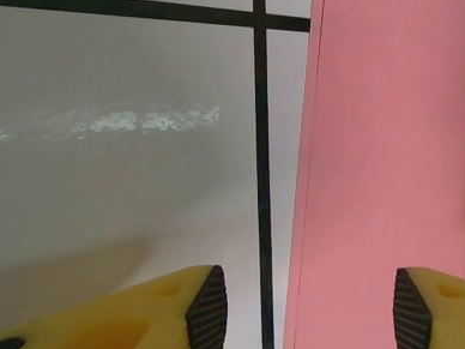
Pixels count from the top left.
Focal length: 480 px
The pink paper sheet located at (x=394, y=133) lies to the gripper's right.
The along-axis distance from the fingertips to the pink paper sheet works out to 0.07 m.
